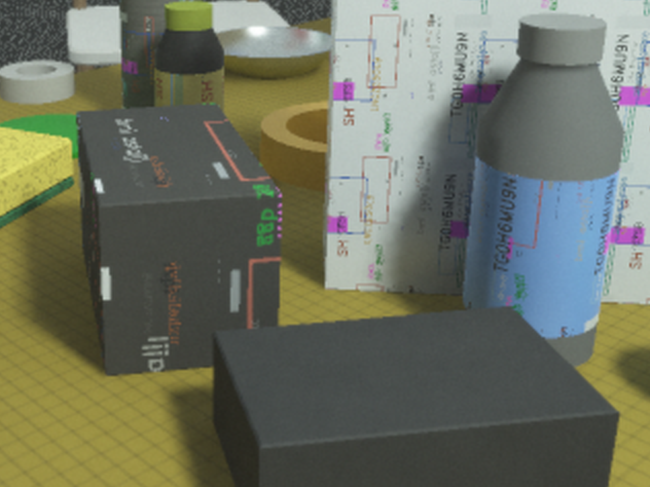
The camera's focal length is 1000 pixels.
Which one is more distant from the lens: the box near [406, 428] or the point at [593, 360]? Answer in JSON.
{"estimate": "point at [593, 360]"}

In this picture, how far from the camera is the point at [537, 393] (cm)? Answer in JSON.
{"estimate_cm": 33.5}

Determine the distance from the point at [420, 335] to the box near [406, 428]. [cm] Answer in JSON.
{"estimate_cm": 5.7}

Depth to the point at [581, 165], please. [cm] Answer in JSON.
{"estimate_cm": 38.9}

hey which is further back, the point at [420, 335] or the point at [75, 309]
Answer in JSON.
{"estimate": "point at [75, 309]"}

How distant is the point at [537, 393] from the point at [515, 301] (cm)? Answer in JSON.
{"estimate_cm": 8.2}

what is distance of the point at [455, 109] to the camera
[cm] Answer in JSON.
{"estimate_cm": 44.1}

